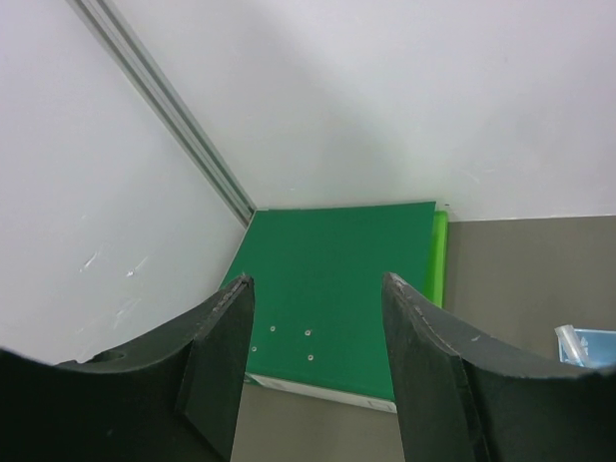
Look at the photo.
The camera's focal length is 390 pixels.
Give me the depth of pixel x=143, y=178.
21.2 in

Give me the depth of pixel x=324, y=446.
18.4 in

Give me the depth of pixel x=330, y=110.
20.1 in

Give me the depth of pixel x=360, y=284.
20.2 in

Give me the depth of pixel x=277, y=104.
20.8 in

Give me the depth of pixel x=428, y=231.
20.8 in

